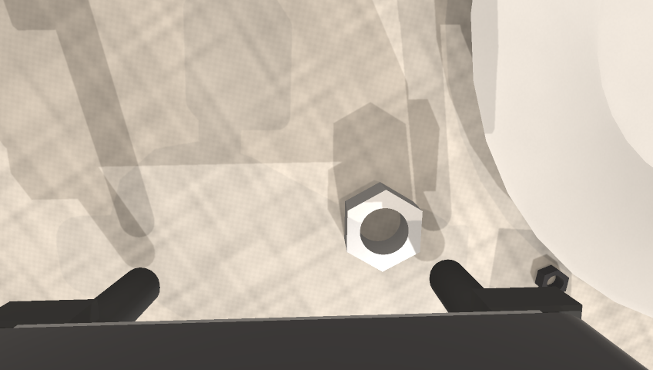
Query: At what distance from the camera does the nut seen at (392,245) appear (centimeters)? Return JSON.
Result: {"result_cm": 14.0}
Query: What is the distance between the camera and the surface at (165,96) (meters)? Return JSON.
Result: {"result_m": 0.135}
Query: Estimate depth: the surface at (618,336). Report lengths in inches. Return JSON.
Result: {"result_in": 6.2}
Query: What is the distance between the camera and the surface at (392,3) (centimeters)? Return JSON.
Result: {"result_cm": 13.1}
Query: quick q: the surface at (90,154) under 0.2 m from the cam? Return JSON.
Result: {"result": true}
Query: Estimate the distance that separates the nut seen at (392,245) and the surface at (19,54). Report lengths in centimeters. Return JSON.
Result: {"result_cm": 14.5}
